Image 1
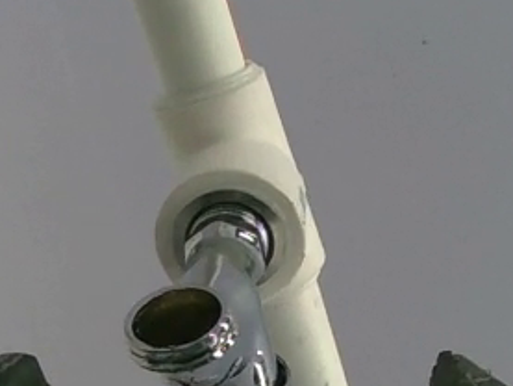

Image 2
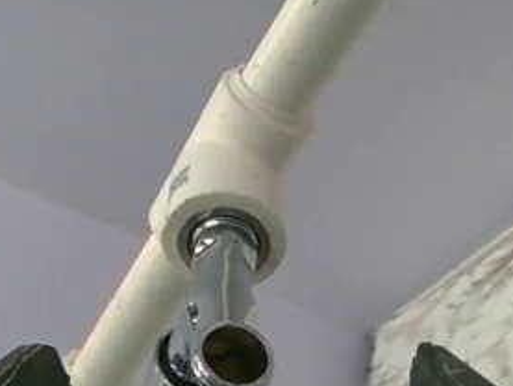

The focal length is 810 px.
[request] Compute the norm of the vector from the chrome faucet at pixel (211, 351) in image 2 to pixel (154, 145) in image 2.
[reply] A straight line from the chrome faucet at pixel (211, 351) in image 2 to pixel (154, 145) in image 2 would be 677 mm long.
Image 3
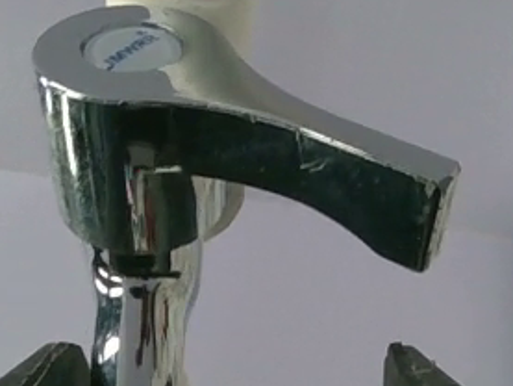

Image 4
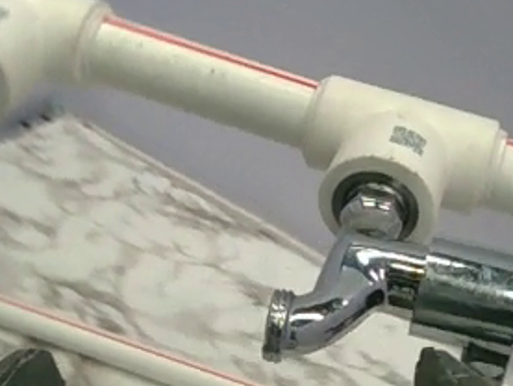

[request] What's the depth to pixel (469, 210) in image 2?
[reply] The distance between the lens and pixel (469, 210) in image 2 is 841 mm.
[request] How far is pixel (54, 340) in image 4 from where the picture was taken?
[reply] Pixel (54, 340) in image 4 has a depth from the camera of 685 mm.
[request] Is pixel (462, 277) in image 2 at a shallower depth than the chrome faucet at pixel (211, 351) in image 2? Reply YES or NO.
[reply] NO
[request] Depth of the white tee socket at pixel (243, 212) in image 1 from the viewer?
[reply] Seen from the camera, the white tee socket at pixel (243, 212) in image 1 lies at a depth of 193 mm.
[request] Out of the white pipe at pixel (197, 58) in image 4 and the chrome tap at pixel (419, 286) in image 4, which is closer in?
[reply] Depth-wise, of the white pipe at pixel (197, 58) in image 4 and the chrome tap at pixel (419, 286) in image 4, the nearer is the chrome tap.
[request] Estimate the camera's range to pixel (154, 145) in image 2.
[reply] The distance from the camera to pixel (154, 145) in image 2 is 860 mm.
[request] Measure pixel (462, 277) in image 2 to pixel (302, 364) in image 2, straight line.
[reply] The segment joining pixel (462, 277) in image 2 and pixel (302, 364) in image 2 has a length of 246 mm.
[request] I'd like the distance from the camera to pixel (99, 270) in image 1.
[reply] The distance from the camera to pixel (99, 270) in image 1 is 630 mm.
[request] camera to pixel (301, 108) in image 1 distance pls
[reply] The distance between the lens and pixel (301, 108) in image 1 is 602 mm.
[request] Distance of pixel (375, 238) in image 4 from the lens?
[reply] The distance from the camera to pixel (375, 238) in image 4 is 236 mm.
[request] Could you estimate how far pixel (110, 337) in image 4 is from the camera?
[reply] From the look of it, pixel (110, 337) in image 4 is 695 mm from the camera.
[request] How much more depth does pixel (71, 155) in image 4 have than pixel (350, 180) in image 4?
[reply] Seen from the camera, pixel (71, 155) in image 4 lies further off than pixel (350, 180) in image 4 by about 681 mm.
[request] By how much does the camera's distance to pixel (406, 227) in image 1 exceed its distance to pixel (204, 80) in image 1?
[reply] Pixel (406, 227) in image 1 sits deeper in the scene than pixel (204, 80) in image 1, by 380 mm.
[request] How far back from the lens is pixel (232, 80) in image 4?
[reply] The estimated depth of pixel (232, 80) in image 4 from the camera is 284 mm.
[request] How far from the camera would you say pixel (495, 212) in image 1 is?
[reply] Pixel (495, 212) in image 1 lies at roughly 583 mm from the camera.
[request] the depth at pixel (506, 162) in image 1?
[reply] From the lens, pixel (506, 162) in image 1 is about 580 mm away.
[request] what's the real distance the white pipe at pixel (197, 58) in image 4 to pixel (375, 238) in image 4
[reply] The 3D distance between the white pipe at pixel (197, 58) in image 4 and pixel (375, 238) in image 4 comes to 97 mm.
